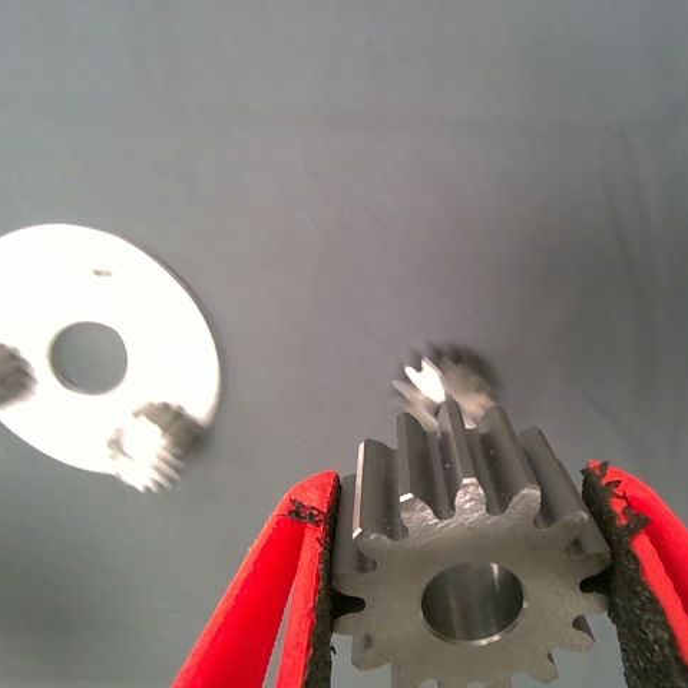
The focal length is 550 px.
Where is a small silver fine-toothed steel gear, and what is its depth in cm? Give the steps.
Pixel: (469, 543)
Endpoints: (336, 542), (605, 542)
Size in the image = 605 - 336 = 269 px
True size ≈ 3.9 cm
Depth = focal length · true size / size in the image = 550 · 3.9 / 269 = 8.0 cm
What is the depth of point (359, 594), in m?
0.08
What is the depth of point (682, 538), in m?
0.07
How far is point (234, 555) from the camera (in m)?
0.33
